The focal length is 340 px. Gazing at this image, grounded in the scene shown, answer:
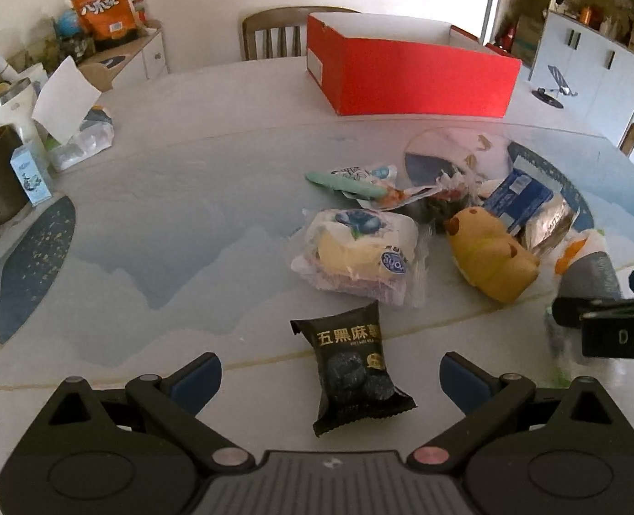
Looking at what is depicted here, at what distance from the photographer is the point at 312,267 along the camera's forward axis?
8.96 inches

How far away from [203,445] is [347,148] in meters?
0.35

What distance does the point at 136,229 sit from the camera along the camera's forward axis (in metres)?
0.28

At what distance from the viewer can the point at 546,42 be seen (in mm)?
1795

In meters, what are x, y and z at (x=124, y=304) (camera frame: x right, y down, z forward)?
(-0.147, 0.034, 0.229)

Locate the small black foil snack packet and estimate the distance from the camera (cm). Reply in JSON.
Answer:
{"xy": [352, 367], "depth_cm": 17.1}

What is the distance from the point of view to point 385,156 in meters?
0.36

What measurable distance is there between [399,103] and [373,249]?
29.9 centimetres

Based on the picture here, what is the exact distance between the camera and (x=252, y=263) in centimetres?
25.6

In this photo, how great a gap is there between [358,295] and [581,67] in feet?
8.62

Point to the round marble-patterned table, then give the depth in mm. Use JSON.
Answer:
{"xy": [189, 161], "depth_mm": 350}

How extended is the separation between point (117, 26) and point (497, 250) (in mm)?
1135

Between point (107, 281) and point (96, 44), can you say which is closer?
point (107, 281)

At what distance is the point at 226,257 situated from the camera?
0.26m

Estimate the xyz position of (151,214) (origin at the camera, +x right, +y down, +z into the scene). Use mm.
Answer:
(-156, -42, 295)

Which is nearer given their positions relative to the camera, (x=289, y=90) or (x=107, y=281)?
(x=107, y=281)

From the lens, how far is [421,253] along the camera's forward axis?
25.8 centimetres

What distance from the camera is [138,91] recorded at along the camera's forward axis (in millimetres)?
521

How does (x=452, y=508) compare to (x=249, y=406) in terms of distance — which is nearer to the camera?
(x=452, y=508)
